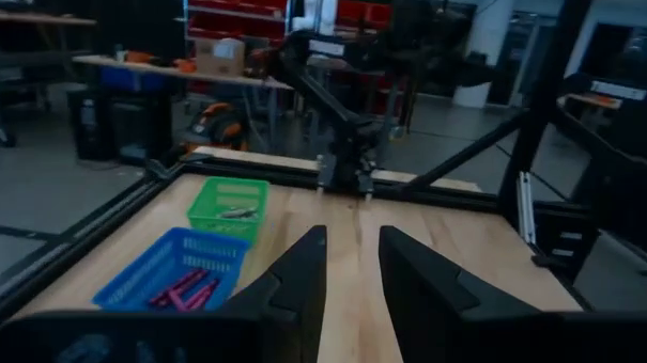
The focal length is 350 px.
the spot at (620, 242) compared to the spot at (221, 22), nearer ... the spot at (620, 242)
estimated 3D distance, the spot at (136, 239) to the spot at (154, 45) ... 3.7 meters
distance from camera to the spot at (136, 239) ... 0.5 meters
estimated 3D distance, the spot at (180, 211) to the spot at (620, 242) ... 3.3 meters
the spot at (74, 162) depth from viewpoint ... 2.7 meters
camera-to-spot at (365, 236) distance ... 0.6 meters
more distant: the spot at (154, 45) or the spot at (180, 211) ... the spot at (154, 45)
